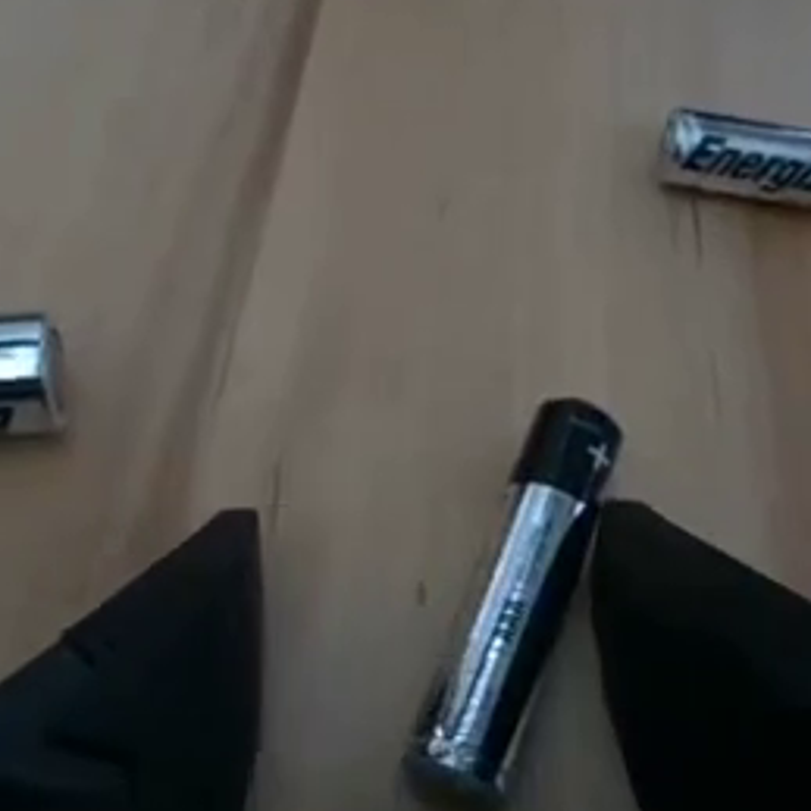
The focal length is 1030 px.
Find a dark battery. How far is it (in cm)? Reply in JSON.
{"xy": [477, 709], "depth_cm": 9.9}
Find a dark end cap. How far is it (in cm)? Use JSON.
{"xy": [568, 458], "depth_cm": 11.1}
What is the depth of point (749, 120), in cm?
13.8
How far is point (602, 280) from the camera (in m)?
0.133
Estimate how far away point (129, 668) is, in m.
0.070
